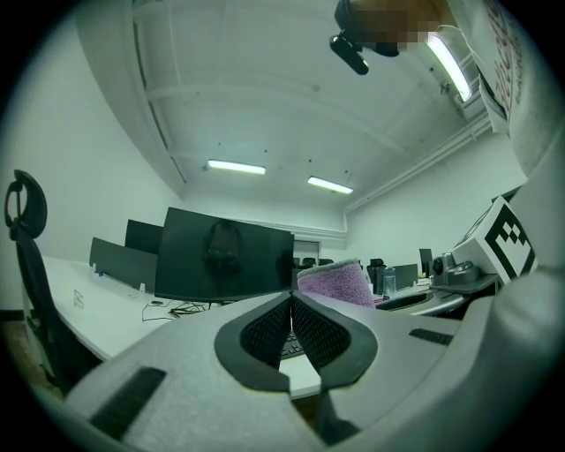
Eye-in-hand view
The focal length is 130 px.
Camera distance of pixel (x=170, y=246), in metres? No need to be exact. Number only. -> 0.42
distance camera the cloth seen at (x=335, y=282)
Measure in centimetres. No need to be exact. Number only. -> 11
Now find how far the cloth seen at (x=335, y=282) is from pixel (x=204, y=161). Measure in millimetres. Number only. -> 3973
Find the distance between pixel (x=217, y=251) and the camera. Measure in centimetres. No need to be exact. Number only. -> 52
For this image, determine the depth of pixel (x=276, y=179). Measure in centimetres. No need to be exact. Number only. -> 366
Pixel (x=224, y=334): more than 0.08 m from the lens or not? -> No.
